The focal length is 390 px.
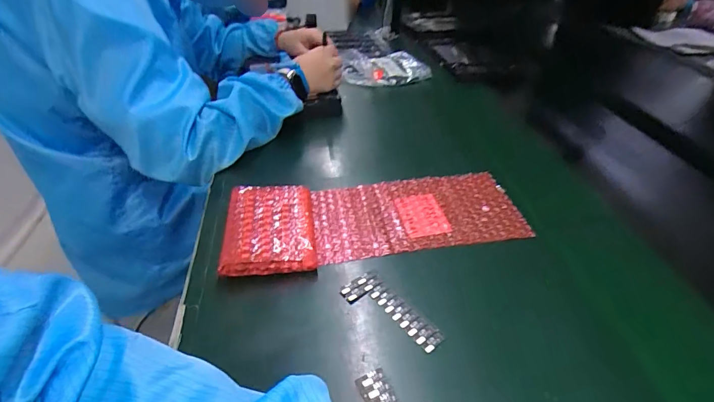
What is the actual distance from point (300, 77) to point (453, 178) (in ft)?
0.961

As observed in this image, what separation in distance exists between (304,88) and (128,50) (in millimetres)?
247

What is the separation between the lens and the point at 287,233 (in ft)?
1.336

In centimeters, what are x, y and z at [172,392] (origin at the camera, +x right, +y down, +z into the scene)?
(-11.7, 12.2, 24.6)

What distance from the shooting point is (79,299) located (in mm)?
277

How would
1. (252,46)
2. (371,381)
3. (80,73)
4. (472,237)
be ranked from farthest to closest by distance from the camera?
(252,46) > (80,73) > (472,237) > (371,381)

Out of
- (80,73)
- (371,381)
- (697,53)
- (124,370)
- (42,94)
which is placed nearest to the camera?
(124,370)

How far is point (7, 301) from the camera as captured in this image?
0.777 feet

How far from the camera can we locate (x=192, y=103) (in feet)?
1.632

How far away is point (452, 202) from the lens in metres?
0.476

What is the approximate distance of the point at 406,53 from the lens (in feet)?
2.949

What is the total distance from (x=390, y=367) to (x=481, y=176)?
299 mm

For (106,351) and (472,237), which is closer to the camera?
(106,351)

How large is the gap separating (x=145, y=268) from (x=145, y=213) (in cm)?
14.2

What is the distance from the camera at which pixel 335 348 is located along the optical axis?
1.079 ft

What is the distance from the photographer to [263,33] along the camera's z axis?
0.804 meters

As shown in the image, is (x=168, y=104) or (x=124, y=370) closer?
(x=124, y=370)

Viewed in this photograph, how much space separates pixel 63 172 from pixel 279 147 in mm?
338

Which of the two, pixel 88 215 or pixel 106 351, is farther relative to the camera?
pixel 88 215

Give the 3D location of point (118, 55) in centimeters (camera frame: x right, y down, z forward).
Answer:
(-29.5, -18.0, 47.9)

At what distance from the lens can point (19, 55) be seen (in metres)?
0.494

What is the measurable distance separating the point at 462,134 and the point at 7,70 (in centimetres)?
96.9

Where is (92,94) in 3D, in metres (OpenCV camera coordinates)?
(-0.339, -0.136, 0.496)
